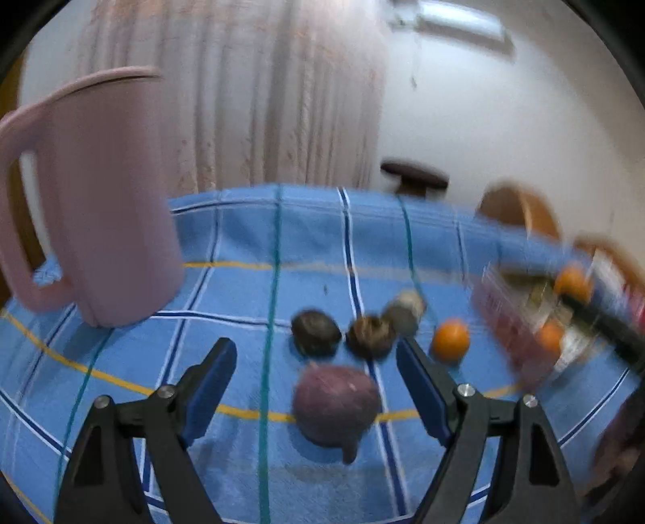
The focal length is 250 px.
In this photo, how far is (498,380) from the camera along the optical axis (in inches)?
6.40

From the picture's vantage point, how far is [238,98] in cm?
80.8

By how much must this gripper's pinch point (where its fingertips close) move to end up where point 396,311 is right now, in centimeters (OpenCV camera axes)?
(6.7, -0.5, 6.5)

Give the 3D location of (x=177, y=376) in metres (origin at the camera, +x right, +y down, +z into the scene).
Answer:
(-0.100, 0.073, 0.148)

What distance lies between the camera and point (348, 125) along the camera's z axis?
65.72 inches

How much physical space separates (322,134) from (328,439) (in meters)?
1.640

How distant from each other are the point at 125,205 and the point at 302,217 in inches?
7.32

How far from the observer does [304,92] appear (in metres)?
1.066

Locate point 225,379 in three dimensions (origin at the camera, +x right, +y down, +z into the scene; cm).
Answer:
(-3.9, 4.5, 9.4)

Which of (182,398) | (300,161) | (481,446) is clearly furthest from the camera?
(300,161)

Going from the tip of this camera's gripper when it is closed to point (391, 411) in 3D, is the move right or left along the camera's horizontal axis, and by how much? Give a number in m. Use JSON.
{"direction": "right", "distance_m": 0.053}

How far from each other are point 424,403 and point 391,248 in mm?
223

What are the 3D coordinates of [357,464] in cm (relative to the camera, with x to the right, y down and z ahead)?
(2.5, 11.4, 11.6)

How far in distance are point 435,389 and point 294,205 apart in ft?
0.811

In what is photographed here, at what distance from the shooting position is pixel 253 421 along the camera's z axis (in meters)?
0.133

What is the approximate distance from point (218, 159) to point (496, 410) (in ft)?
3.754

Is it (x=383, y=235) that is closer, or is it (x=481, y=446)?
(x=481, y=446)

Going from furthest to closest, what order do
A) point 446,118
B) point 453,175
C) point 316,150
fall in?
1. point 453,175
2. point 446,118
3. point 316,150

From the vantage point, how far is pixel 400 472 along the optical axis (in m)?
0.109

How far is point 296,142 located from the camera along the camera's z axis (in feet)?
3.766

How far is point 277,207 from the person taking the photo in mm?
274

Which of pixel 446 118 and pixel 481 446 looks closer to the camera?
pixel 481 446

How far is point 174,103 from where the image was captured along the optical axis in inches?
22.83

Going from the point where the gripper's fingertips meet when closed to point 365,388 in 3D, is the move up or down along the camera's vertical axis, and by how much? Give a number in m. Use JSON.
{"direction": "down", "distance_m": 0.023}

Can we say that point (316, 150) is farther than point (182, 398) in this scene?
Yes

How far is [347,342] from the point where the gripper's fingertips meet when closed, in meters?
0.067

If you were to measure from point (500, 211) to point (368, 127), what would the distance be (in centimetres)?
134.3
